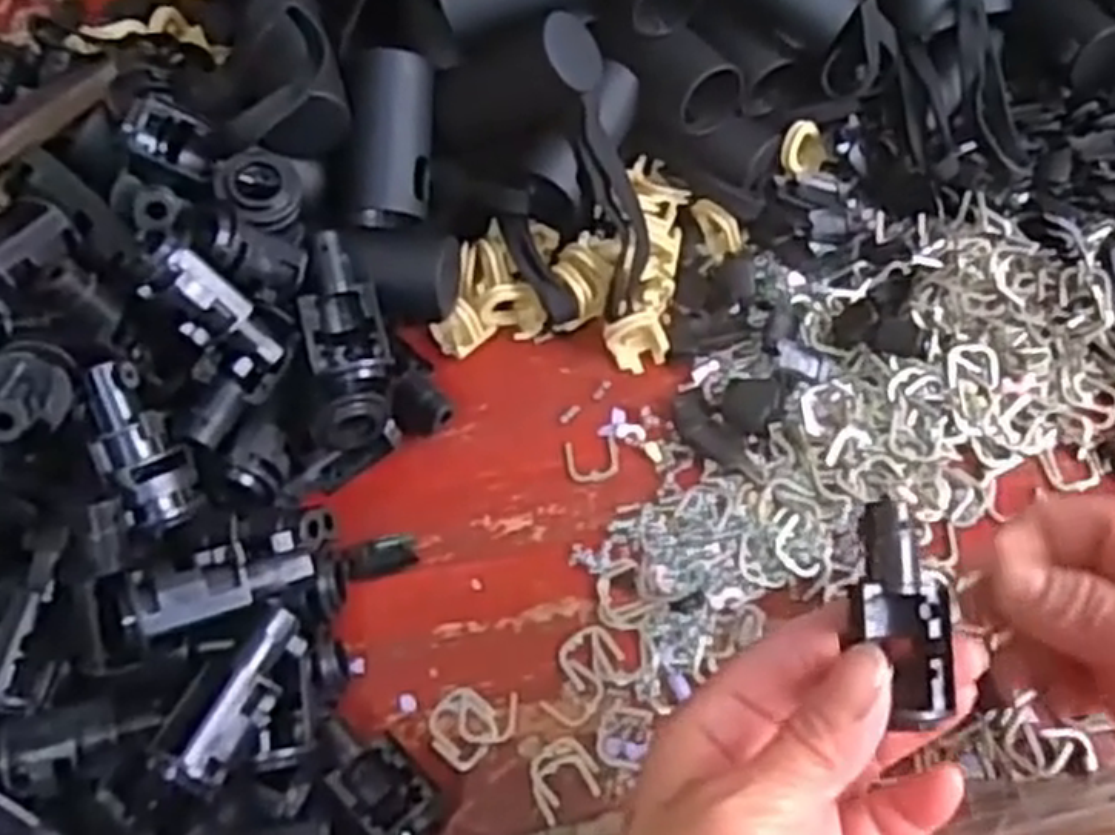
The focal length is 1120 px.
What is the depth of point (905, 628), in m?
0.271
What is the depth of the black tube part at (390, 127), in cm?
41.7
